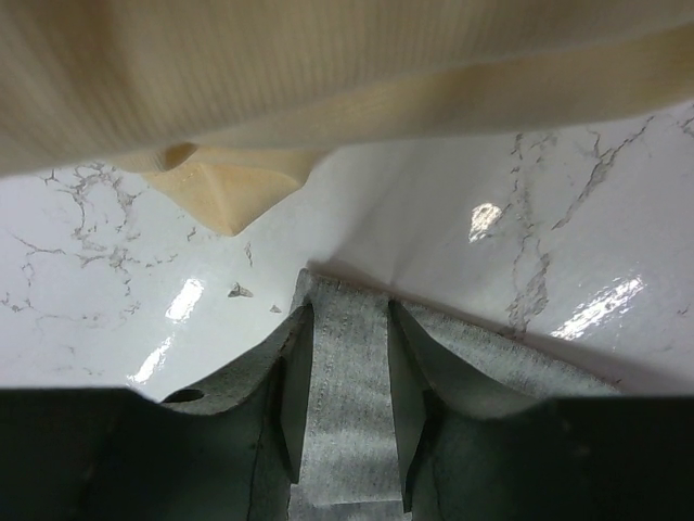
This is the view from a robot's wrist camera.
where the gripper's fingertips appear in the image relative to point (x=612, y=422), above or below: above
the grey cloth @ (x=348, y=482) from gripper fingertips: 9.2cm
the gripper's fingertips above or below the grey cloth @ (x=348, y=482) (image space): above
